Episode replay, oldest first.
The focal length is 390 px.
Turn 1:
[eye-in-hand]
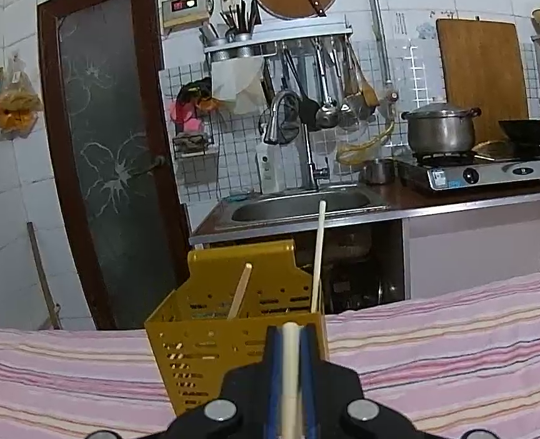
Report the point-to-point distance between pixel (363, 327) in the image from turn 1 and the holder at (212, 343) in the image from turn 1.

23 centimetres

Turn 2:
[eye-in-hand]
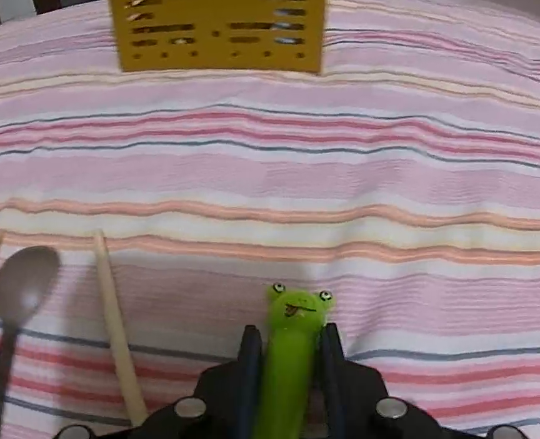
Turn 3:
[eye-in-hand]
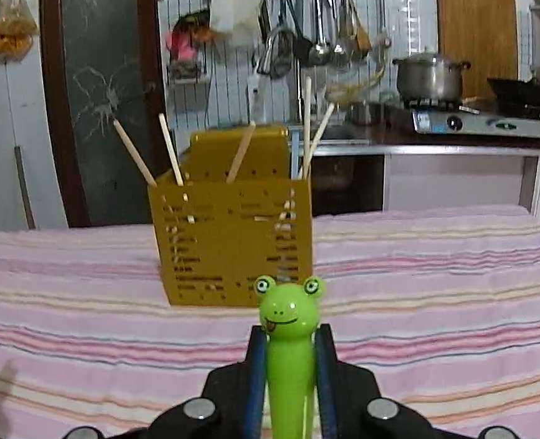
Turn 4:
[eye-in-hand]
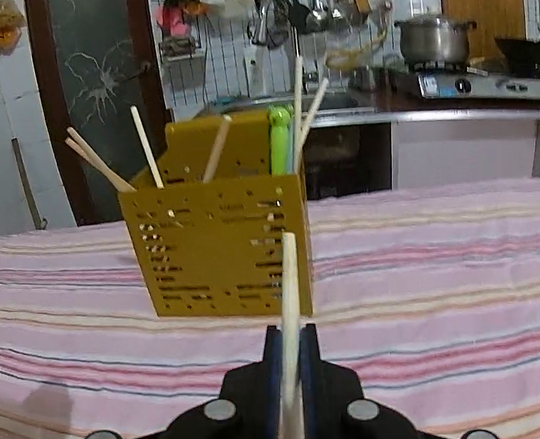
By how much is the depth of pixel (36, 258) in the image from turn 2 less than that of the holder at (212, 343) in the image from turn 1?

16 centimetres

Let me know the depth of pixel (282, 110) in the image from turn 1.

141 centimetres

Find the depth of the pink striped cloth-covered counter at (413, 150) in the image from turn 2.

19 centimetres

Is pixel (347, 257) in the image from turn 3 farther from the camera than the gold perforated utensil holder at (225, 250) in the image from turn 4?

yes

